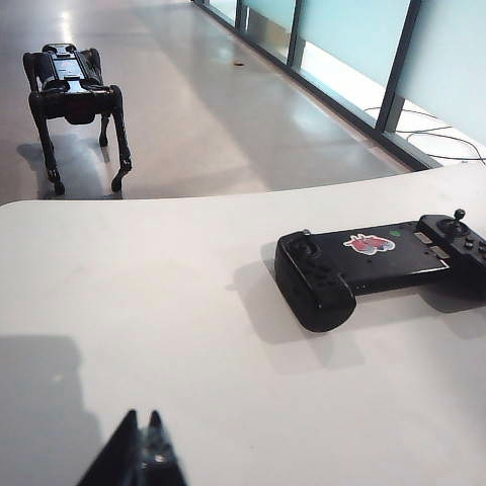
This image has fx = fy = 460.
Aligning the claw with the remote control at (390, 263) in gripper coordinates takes 20.6 cm right and 15.6 cm down.
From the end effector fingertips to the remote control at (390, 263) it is 41.3 cm.
